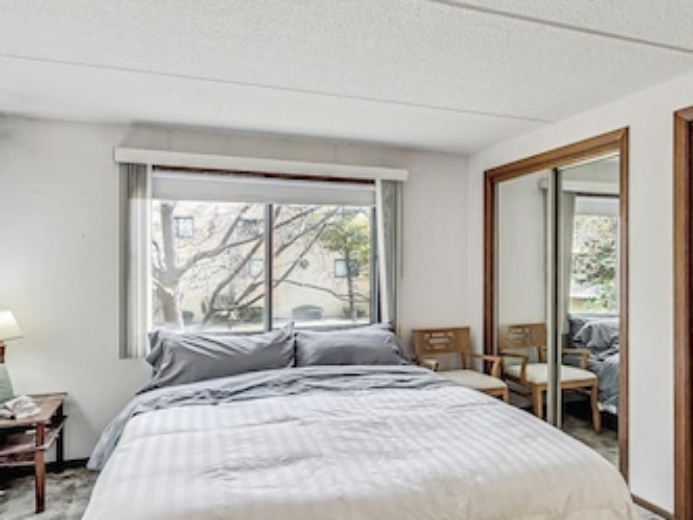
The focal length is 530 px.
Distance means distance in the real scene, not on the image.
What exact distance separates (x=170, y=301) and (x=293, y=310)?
93cm

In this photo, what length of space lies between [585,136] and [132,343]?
11.0ft

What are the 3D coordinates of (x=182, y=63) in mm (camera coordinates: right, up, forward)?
(-789, 953, 2634)

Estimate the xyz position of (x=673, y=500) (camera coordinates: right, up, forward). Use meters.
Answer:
(1.74, -1.28, 2.75)

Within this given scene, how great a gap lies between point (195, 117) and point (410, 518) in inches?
113

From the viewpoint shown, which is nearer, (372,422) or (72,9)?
(72,9)

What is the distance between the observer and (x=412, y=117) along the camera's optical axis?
358cm

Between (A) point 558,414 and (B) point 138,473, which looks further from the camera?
(A) point 558,414

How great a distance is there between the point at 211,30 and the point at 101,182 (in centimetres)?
194

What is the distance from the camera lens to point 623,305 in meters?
3.08

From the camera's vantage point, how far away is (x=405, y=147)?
14.7 feet

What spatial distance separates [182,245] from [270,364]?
116cm

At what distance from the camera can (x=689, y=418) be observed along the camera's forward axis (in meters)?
2.66

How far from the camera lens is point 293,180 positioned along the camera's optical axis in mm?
4187

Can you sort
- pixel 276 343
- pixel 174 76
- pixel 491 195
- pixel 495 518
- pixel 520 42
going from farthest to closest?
1. pixel 491 195
2. pixel 276 343
3. pixel 174 76
4. pixel 520 42
5. pixel 495 518

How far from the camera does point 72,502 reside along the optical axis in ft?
10.2

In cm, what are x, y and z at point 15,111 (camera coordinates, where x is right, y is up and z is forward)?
(-211, 95, 351)

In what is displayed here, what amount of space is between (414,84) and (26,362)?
3.09m

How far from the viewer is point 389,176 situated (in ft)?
14.2

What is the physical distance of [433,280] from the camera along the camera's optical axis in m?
4.60

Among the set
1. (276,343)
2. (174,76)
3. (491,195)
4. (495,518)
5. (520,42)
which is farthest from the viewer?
(491,195)

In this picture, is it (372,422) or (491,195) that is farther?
(491,195)

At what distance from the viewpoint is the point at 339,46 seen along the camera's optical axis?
2.42 metres
